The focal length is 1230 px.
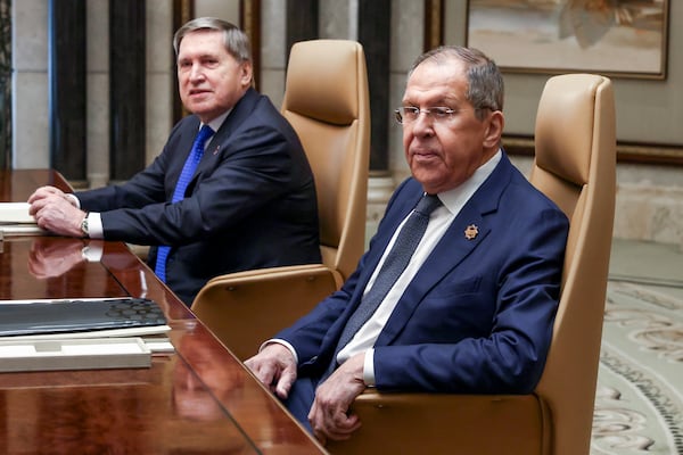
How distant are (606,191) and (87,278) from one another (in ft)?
4.04

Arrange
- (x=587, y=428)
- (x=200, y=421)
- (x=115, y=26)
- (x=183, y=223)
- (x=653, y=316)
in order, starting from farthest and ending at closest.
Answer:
(x=115, y=26), (x=653, y=316), (x=183, y=223), (x=587, y=428), (x=200, y=421)

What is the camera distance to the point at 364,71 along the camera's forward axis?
392 centimetres

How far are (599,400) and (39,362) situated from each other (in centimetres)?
285

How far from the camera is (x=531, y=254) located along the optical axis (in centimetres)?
250

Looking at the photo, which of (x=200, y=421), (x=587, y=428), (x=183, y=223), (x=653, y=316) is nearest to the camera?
(x=200, y=421)

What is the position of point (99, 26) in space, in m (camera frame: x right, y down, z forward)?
(-1.59, -1.32, 8.08)

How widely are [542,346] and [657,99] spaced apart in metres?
5.64

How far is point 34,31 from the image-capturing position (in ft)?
26.1

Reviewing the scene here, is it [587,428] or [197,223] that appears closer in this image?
[587,428]

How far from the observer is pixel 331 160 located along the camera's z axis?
162 inches

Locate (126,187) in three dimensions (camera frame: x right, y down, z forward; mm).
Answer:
(-769, -145, 4414)

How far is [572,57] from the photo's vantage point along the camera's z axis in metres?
7.98

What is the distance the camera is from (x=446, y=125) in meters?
2.71

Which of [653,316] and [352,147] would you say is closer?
[352,147]

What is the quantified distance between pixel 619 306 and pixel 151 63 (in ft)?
12.1

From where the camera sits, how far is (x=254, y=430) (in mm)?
1713

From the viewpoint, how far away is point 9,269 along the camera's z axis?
300cm

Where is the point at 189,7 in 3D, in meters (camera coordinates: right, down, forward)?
(-0.99, -1.43, 8.02)

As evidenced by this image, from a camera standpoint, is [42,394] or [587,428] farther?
[587,428]

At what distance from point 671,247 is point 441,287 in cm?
540

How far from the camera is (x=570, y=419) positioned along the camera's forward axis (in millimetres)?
2557

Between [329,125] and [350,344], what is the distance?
1488 millimetres
